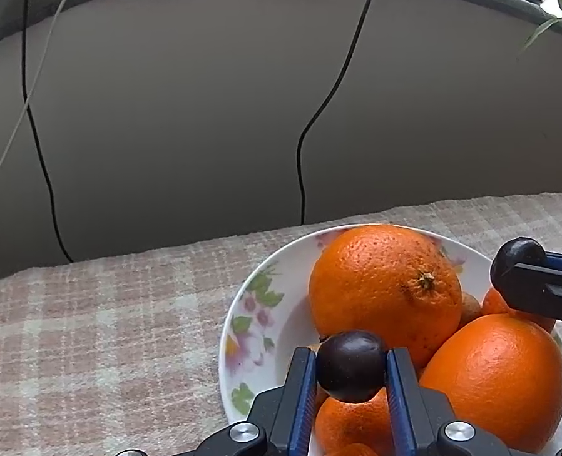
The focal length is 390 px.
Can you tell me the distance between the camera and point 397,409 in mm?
85

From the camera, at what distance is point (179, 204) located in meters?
0.37

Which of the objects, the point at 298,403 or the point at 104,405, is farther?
the point at 104,405

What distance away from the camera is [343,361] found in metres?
0.11

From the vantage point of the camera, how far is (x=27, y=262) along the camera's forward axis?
350mm

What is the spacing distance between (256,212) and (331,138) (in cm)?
11.0

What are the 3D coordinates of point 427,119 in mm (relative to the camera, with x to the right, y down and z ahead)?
(163, -128, 407)

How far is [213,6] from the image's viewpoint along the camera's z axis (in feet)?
0.89

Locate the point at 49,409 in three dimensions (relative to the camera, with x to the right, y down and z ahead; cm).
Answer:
(-12.2, 8.6, 15.4)

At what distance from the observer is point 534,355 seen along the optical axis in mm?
114

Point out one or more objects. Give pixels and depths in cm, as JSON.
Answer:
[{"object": "checked cloth", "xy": [45, 377], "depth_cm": 16.7}, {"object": "white floral plate", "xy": [246, 308], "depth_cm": 17.6}, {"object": "dark purple plum", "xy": [352, 379], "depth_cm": 10.7}]

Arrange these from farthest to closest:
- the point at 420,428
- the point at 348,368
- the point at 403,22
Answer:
the point at 403,22 > the point at 348,368 > the point at 420,428

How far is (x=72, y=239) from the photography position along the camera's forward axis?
350mm

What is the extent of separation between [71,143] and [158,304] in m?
0.18

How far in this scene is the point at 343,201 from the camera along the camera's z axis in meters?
0.44

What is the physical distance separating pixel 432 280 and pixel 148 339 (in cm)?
14.8

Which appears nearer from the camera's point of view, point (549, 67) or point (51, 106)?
point (51, 106)

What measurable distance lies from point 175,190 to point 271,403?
0.30 meters
